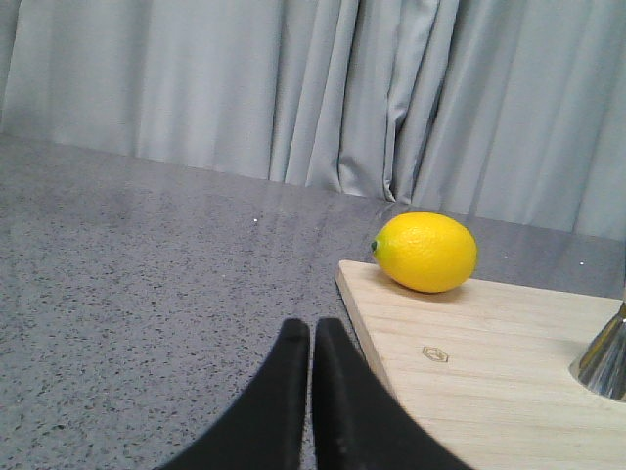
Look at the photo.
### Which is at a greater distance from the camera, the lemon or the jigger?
The lemon.

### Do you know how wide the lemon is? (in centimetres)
About 7.8 centimetres.

